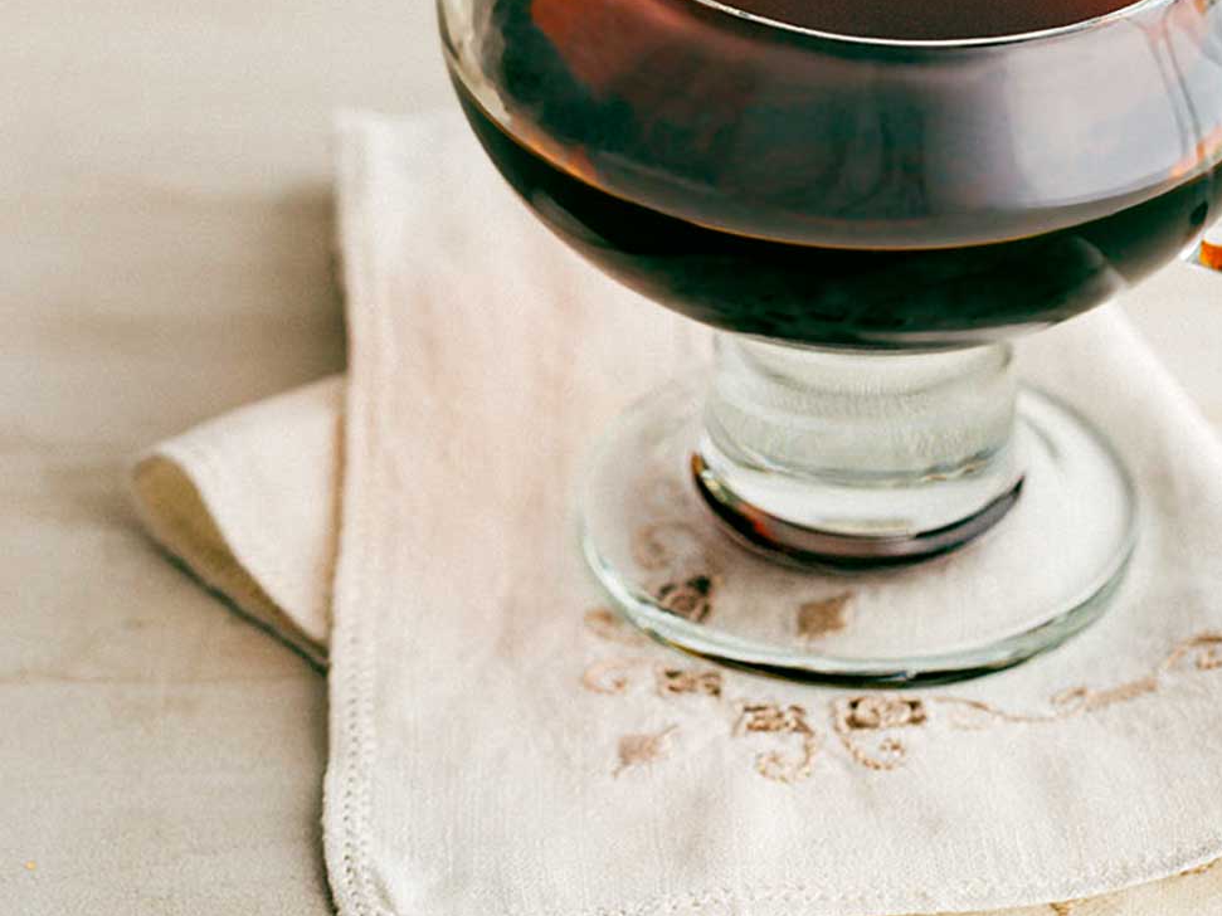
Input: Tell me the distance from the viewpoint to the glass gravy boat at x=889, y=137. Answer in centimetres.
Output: 50.8 centimetres
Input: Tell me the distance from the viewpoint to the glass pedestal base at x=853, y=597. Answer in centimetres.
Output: 57.6 centimetres
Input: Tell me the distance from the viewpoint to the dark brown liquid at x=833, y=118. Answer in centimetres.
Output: 50.9 centimetres
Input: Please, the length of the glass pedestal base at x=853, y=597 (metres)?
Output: 0.089 metres
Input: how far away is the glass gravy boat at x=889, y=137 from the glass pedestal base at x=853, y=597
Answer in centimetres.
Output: 10.2 centimetres
